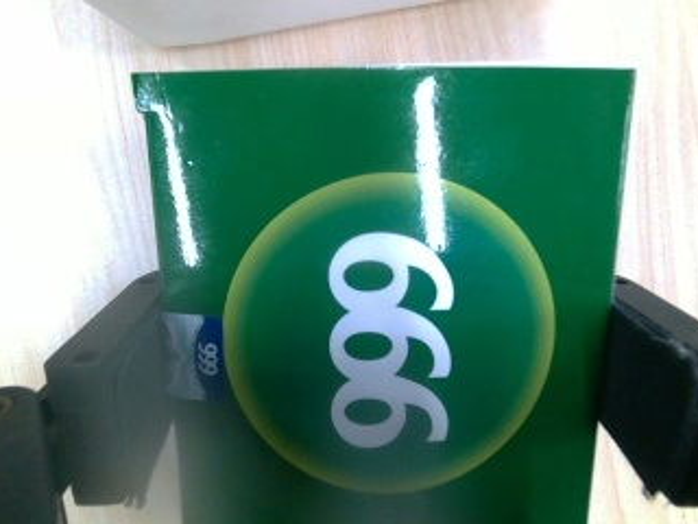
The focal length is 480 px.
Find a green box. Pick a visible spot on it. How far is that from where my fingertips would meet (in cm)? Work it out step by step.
Where the fingertips would meet: pixel (372, 289), depth ≈ 11.2 cm
Green box: pixel (387, 197), depth ≈ 7.3 cm
Forward = object depth − fingertip depth = 7.3 − 11.2 = -3.9 cm
Right of the fingertips ≈ -0.1 cm
Down from the fingertips ≈ -1.6 cm
Total distance = √(forward² + right² + down²) = √((-3.9)² + (-0.1)² + (-1.6)²) = 4.2 cm
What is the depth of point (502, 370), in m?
0.078
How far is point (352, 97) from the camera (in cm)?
7.0
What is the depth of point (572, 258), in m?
0.075
